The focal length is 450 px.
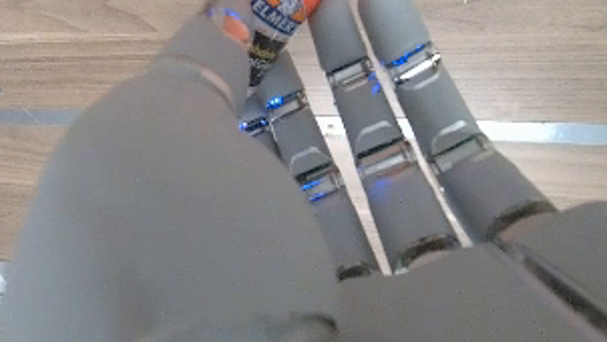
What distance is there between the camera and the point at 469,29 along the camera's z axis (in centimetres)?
29.9

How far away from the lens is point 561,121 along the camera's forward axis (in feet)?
1.132

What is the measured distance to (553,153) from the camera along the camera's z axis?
367 millimetres

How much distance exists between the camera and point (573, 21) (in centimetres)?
29.3

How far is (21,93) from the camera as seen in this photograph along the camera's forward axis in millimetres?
351

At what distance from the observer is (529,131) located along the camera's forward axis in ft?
1.158

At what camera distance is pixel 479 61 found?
31.4 cm

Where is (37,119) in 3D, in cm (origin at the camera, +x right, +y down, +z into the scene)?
(-24.3, -4.3, 37.1)

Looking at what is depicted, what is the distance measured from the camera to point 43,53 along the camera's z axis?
321mm

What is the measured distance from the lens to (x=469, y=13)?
291 millimetres
